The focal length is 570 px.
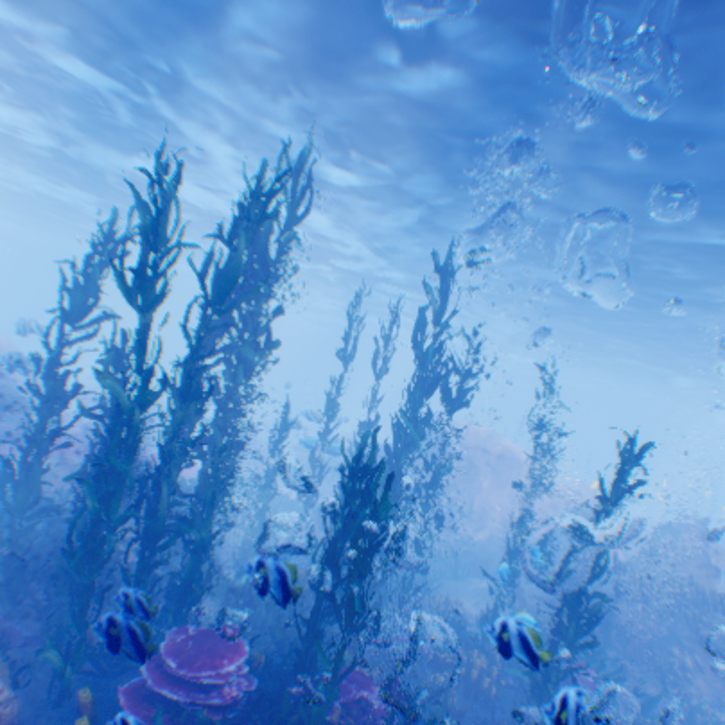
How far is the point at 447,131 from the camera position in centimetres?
1562

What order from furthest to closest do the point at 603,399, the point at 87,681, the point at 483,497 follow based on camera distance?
the point at 603,399, the point at 483,497, the point at 87,681

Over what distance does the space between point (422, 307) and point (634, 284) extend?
15090mm

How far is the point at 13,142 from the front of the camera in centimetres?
3003

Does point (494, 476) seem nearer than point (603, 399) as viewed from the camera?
Yes

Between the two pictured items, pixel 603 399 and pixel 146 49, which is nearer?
pixel 146 49

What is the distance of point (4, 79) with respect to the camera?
71.9ft

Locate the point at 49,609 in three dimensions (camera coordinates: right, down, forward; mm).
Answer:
(-5575, 4468, 10195)

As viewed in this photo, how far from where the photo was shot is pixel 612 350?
37515 millimetres

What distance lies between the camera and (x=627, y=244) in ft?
63.2

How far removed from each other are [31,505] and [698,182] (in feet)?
52.2

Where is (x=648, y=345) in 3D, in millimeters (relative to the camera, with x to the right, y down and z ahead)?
(16816, -861, 32864)

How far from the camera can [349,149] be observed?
18700mm

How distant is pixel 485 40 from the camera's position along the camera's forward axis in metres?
11.7

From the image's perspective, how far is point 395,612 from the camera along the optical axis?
1197 centimetres

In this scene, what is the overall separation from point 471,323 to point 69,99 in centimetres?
2851

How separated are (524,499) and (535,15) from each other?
919 centimetres

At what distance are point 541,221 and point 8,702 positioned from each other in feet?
61.0

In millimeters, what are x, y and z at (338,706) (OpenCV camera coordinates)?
(-323, 4691, 7300)

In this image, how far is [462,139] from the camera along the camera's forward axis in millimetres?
15762

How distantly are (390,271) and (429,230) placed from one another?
31.6 feet

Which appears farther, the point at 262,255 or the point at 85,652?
the point at 262,255

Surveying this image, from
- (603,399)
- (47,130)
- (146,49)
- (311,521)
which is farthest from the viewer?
(603,399)
